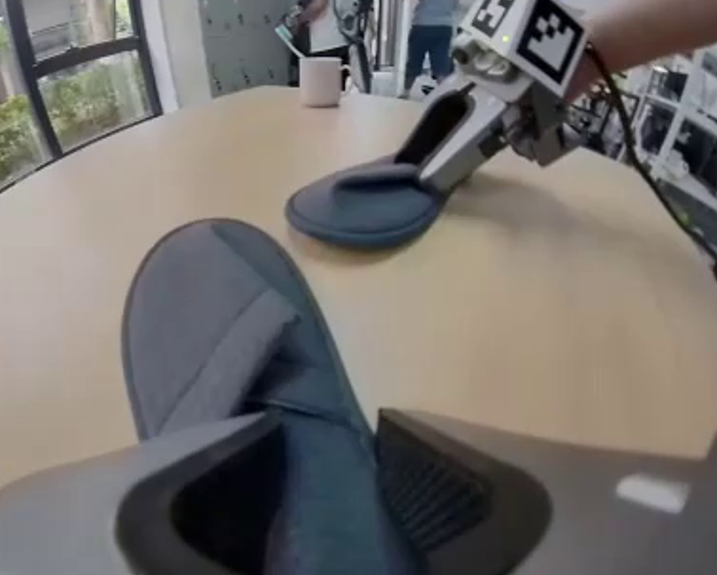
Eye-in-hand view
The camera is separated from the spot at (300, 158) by 0.301 metres.
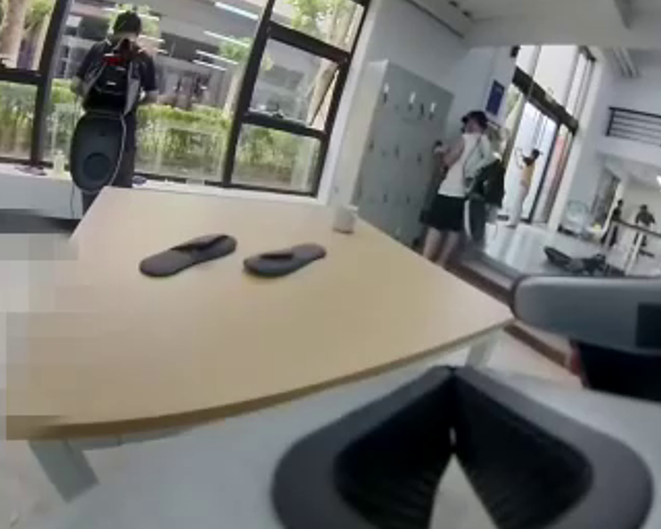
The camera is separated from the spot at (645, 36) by 1.106 metres.
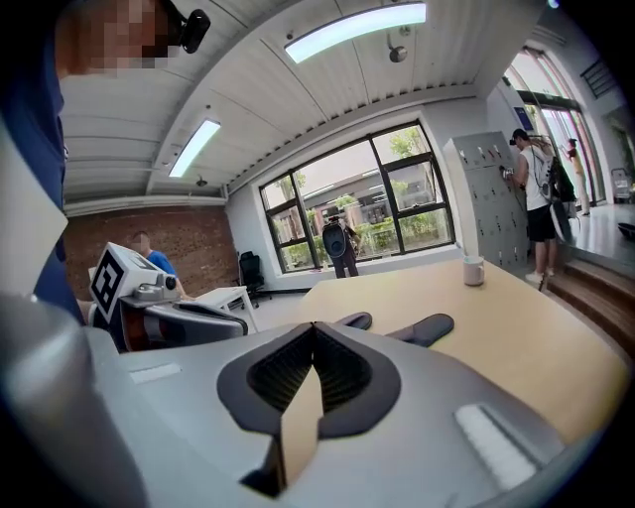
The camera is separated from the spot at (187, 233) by 2.467 metres.
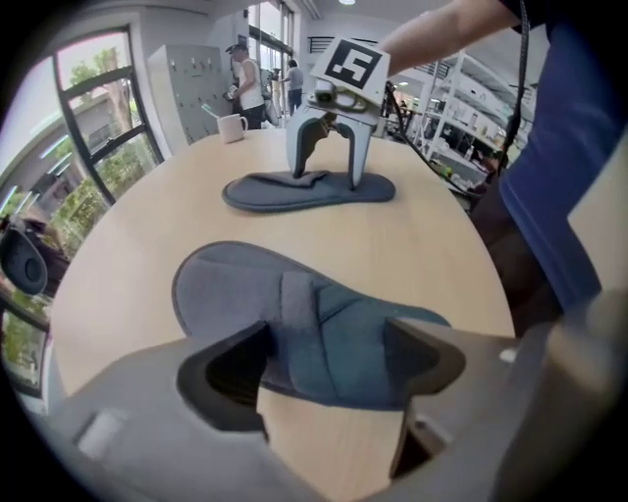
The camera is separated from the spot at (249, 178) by 0.203 metres.
